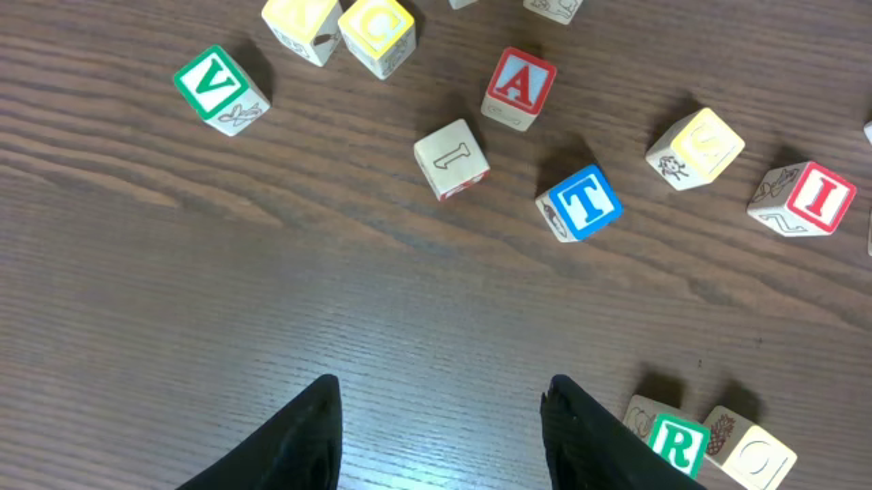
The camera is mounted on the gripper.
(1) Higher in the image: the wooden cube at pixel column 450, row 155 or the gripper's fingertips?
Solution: the wooden cube at pixel column 450, row 155
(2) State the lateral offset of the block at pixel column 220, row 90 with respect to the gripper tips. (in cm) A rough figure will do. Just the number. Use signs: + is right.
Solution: -11
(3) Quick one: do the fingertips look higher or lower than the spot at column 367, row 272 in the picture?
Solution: lower
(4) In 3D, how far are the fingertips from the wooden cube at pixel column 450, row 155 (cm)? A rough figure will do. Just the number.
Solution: 15
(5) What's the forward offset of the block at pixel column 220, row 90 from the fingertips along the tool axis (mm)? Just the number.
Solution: 165
